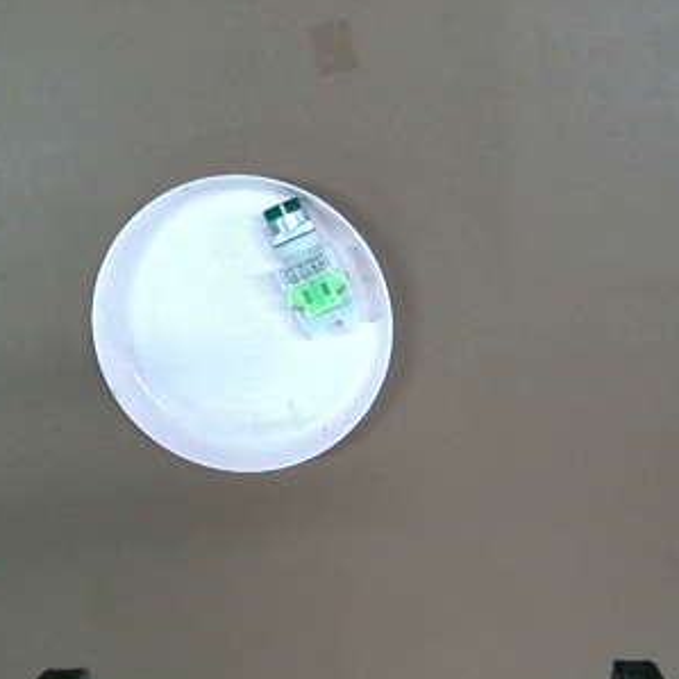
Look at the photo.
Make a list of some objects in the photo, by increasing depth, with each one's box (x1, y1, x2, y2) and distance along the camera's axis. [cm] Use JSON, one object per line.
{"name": "small clear bottle", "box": [263, 198, 361, 338], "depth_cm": 52.1}
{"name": "white round plate", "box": [93, 175, 393, 472], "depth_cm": 55.6}

